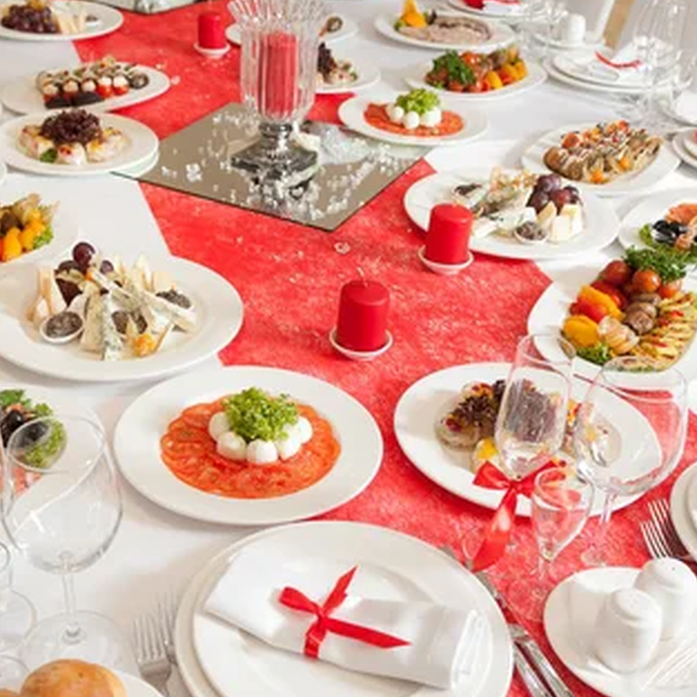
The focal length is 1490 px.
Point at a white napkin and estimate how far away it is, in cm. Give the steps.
Pixel: (401, 620)
Endpoints: (214, 586), (475, 655)
Size in the image = √((475 - 214)² + (655 - 586)²) = 270 px
True size ≈ 22.0 cm
Depth = focal length × true size / size in the image = 1490 × 22.0 / 270 = 121.4 cm
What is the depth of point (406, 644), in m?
1.192
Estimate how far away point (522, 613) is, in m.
1.281
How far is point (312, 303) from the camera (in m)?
1.756
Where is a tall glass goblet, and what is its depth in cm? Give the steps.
Pixel: (65, 526)
Endpoints: (56, 413), (76, 658)
Size in the image = √((76 - 56)² + (658 - 413)²) = 246 px
True size ≈ 19.9 cm
Depth = focal length × true size / size in the image = 1490 × 19.9 / 246 = 120.5 cm
